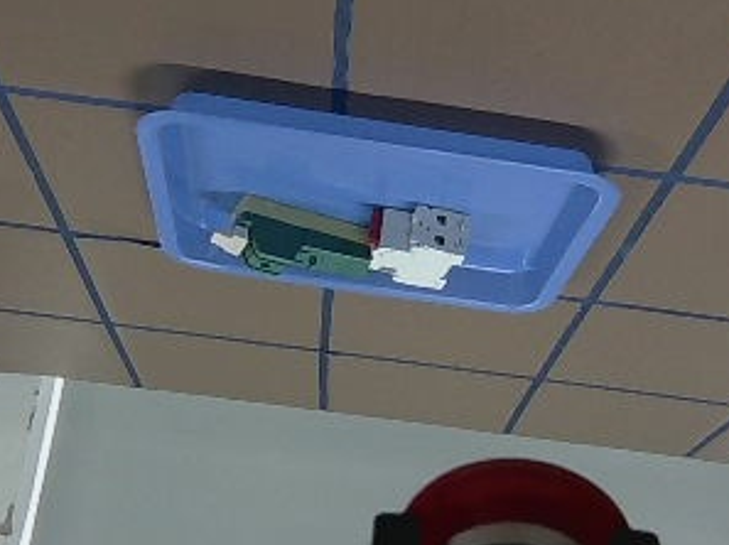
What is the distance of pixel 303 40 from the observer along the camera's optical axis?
71.4 centimetres

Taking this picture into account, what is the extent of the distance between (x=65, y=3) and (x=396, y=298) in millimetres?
469

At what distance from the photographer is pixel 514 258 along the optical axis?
0.966m

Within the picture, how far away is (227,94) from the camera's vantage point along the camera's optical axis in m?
0.781

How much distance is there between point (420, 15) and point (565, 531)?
0.531 metres

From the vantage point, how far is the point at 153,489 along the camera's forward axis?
2508 millimetres

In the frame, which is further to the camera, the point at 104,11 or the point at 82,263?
the point at 82,263

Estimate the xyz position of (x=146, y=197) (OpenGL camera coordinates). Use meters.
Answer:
(-0.178, 0.060, -0.944)

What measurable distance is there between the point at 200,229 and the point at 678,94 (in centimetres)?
42.1

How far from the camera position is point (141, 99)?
0.803 meters

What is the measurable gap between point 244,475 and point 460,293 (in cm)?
161.8

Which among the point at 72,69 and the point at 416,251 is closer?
the point at 72,69

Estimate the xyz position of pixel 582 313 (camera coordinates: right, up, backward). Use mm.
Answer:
(204, -38, -1063)

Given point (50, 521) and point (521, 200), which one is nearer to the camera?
point (521, 200)

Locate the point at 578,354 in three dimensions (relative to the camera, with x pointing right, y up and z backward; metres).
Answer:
(0.220, -0.085, -1.170)

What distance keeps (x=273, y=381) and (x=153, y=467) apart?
124.1 centimetres

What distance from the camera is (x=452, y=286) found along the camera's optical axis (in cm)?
98.4

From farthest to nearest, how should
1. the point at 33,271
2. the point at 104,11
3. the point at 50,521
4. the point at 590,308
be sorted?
the point at 50,521
the point at 33,271
the point at 590,308
the point at 104,11

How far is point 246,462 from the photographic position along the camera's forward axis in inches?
98.85

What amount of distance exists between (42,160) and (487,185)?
1.136 feet

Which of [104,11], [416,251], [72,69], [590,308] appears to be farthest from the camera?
[590,308]

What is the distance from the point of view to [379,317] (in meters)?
1.138

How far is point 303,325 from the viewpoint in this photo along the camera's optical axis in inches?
46.40
